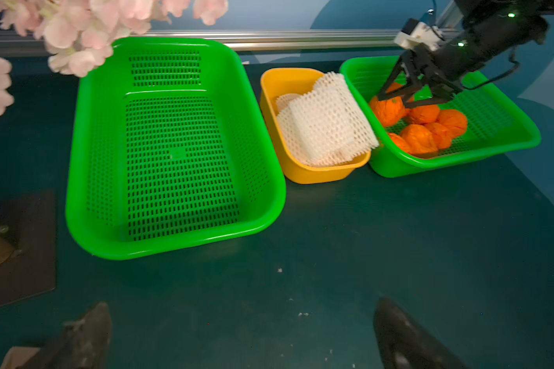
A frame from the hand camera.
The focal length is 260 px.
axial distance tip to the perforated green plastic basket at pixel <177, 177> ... 30.1 centimetres
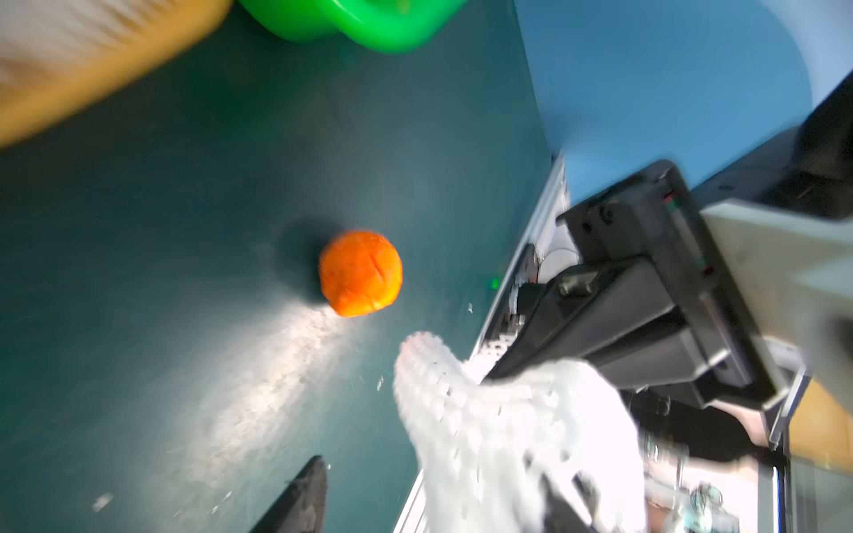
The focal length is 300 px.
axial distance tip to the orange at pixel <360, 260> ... 13.9 centimetres
